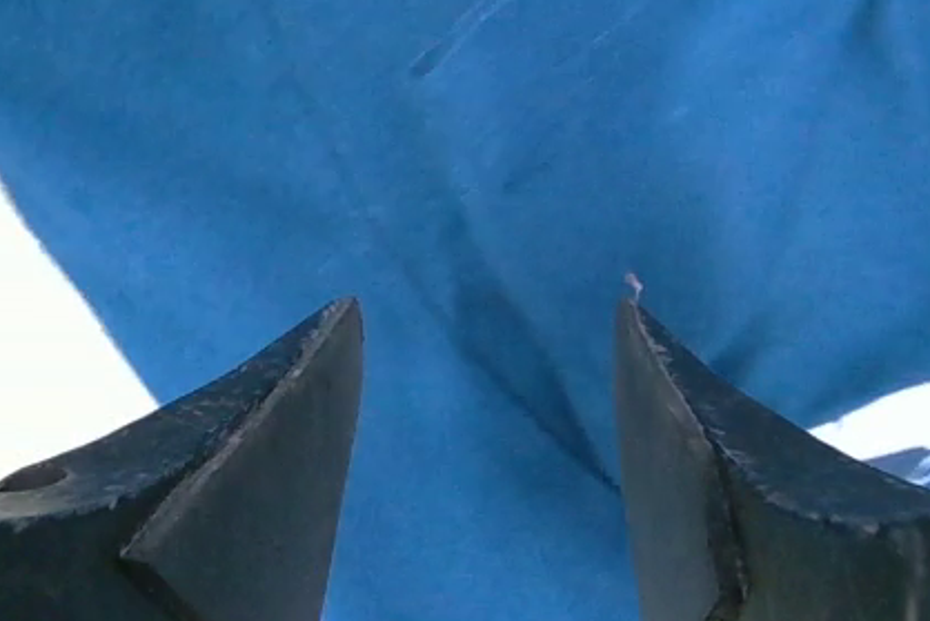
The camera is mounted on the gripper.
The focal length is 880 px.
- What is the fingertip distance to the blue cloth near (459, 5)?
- 6.8 cm
